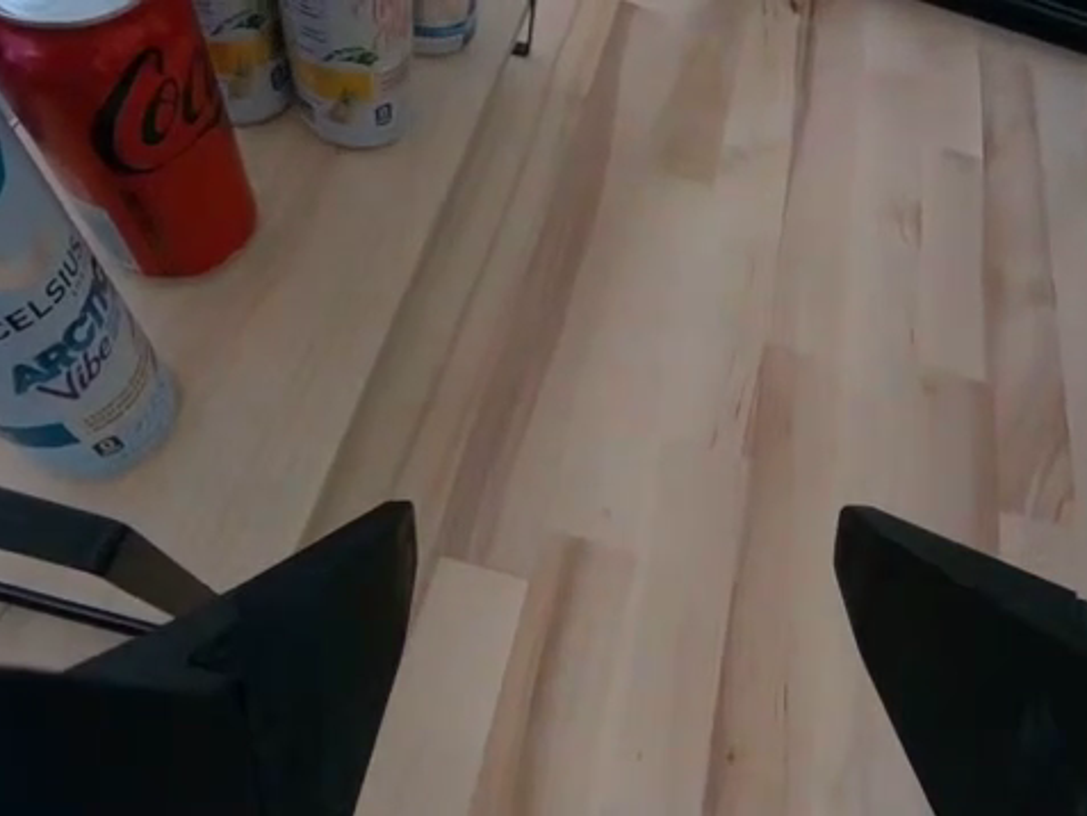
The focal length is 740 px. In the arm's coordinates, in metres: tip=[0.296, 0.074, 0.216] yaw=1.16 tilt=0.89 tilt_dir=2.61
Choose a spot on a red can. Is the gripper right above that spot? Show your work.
Red can: pixel (101, 69)
Where the gripper would land: (527, 742)
Offset right in the picture ≈ -0.151 m
Offset up in the picture ≈ 0.168 m
Picture right, in the arm's axes = (cos(yaw), sin(yaw)) = (cos(1.16), sin(1.16)) = (0.399, 0.917)
Picture up, in the arm's axes = (-sin(yaw), cos(yaw)) = (-0.917, 0.399)
Move = offset right × picture right + offset up × picture up = -0.151 × (0.399, 0.917) + 0.168 × (-0.917, 0.399) = (-0.214, -0.071) m
Target = tip + move = (0.296, 0.074) + (-0.214, -0.071) = (0.082, 0.003) m
Length of the move = √((-0.214)² + (-0.071)²) = 0.225 m
Lined up (within 0.02 m)? 0.225 ≥ 0.02, so no
